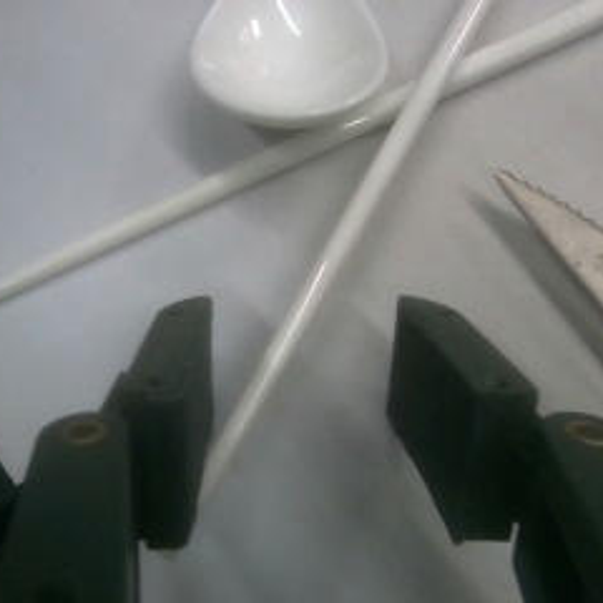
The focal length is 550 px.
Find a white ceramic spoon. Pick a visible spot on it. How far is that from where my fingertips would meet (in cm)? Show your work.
Where the fingertips would meet: pixel (296, 333), depth ≈ 11.2 cm
White ceramic spoon: pixel (287, 56), depth ≈ 12.3 cm
Forward = object depth - fingertip depth = 12.3 - 11.2 = 1.1 cm
Right of the fingertips ≈ -0.1 cm
Down from the fingertips ≈ -6.2 cm
Straight-line distance = √(forward² + right² + down²) = √(1.1² + (-0.1)² + (-6.2)²) = 6.3 cm
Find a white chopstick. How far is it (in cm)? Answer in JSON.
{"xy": [229, 182], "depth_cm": 12.5}
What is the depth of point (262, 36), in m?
0.12
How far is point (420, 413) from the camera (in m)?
0.08
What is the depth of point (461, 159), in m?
0.13
